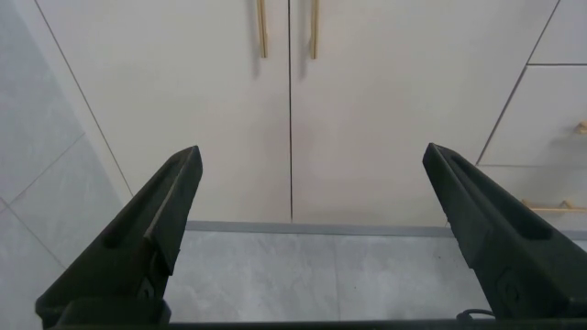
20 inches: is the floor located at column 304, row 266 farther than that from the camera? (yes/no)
Yes.

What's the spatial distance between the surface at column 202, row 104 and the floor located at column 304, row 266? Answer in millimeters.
About 492 millimeters.

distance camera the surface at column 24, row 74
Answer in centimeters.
About 49.0 centimeters.

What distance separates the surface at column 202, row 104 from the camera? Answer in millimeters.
About 564 millimeters.

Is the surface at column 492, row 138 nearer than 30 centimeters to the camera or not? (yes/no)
No.

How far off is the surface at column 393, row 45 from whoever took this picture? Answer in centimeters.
About 48.2 centimeters.

